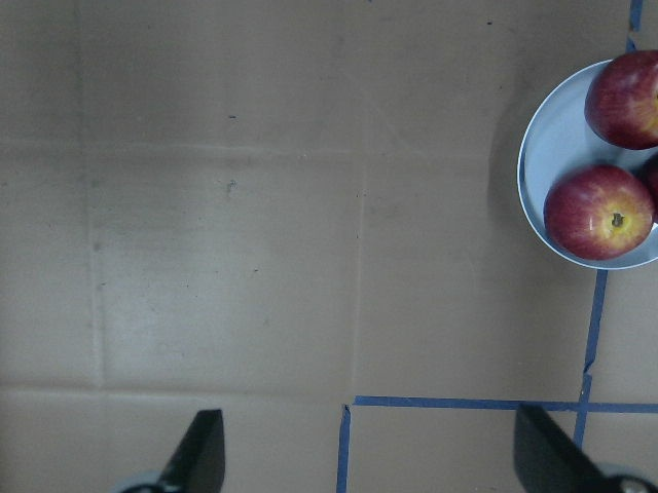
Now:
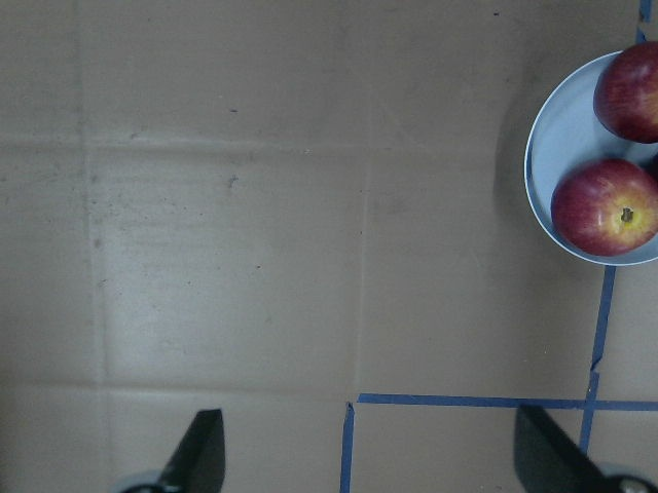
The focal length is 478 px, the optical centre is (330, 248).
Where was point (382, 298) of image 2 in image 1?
[378, 301]
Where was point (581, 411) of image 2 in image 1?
[574, 413]
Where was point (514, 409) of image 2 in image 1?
[512, 411]
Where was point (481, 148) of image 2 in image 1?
[475, 154]
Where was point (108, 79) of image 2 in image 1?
[108, 85]
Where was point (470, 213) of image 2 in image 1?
[464, 217]
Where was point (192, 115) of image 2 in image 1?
[191, 121]
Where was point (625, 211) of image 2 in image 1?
[616, 216]
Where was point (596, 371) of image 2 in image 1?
[589, 373]
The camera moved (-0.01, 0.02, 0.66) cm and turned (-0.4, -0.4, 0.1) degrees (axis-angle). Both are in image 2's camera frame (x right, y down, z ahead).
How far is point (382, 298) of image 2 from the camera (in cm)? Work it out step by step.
Match in image 1: (378, 301)
Lens distortion: small
Without the rotation = (378, 301) rotated by (0.4, 0.4, -0.1) degrees = (381, 298)
Parallax in x = 381 − 382 = -1 px, too small to triangulate
Depth ≈ 45.4 cm
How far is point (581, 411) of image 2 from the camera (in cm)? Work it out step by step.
Match in image 1: (574, 413)
Lens distortion: small
Without the rotation = (574, 413) rotated by (0.4, 0.4, -0.1) degrees = (578, 409)
Parallax in x = 578 − 581 = -3 px, too small to triangulate
Depth ≈ 47.9 cm
